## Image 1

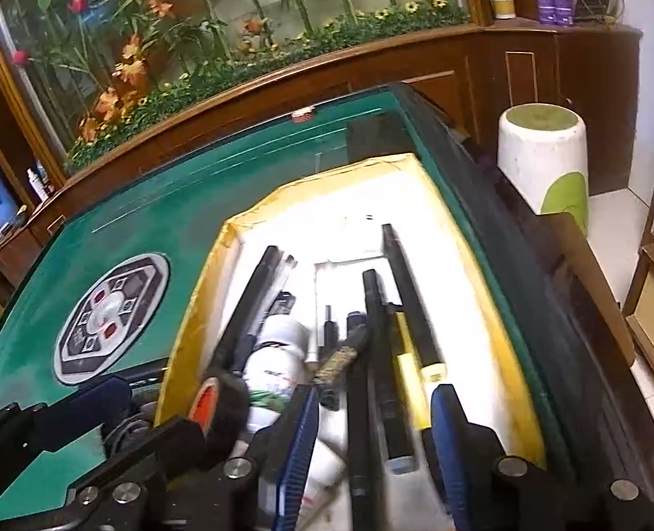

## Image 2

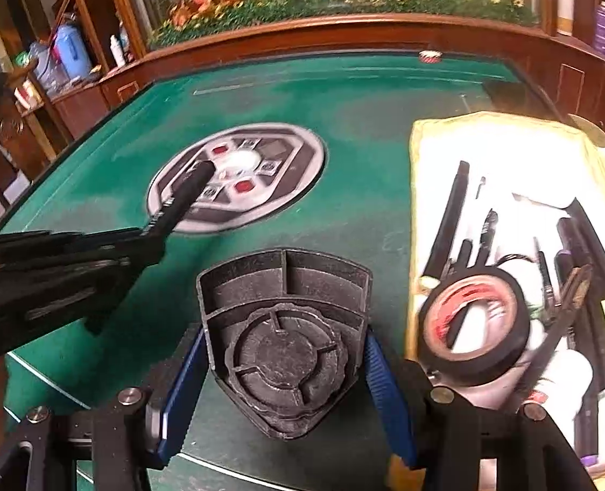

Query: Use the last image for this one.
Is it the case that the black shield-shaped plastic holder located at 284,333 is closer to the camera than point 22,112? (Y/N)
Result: Y
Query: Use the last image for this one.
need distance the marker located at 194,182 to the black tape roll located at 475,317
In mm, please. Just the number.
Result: 201
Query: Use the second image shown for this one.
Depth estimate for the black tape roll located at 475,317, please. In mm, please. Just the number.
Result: 170
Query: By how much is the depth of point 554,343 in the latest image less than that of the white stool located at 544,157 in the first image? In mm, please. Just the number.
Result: 788
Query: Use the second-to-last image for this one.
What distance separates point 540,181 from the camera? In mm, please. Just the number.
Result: 962
